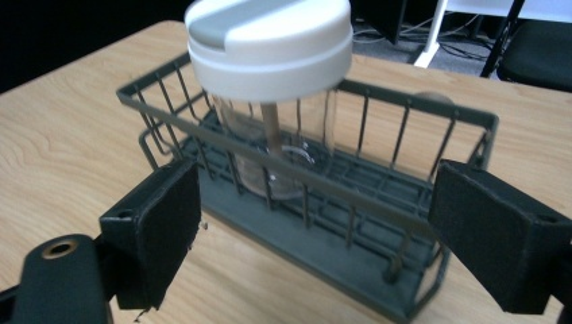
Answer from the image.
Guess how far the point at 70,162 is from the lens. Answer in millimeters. The point at 70,162 sits about 313mm away.
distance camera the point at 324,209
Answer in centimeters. Looks like 21.8cm.
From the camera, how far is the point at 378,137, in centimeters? Roughly 30.7cm from the viewpoint.
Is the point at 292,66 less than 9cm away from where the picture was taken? no
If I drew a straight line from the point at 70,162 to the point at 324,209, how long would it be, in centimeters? I get 27.9cm.
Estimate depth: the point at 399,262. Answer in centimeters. Estimated at 15.3cm.
